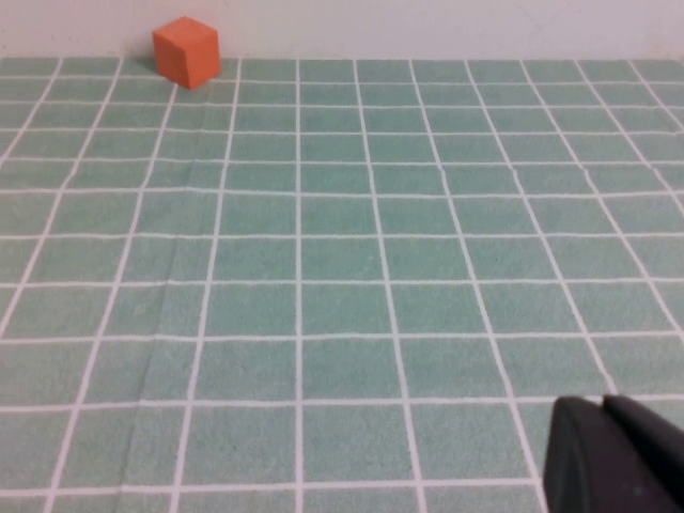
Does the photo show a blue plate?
nope
